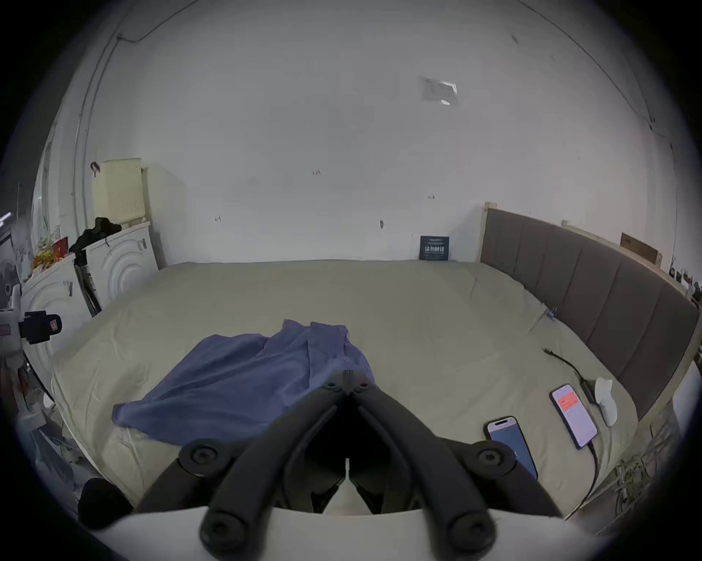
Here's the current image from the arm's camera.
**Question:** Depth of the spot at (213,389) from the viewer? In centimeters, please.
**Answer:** 28 centimeters.

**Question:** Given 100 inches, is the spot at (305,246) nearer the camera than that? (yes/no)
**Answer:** Yes.

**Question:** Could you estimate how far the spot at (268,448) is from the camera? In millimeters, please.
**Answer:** 46 millimeters.

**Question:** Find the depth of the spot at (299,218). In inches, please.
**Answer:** 42 inches.

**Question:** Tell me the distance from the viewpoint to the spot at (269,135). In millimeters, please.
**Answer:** 876 millimeters.

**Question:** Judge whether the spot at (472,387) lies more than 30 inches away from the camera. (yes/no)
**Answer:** No.

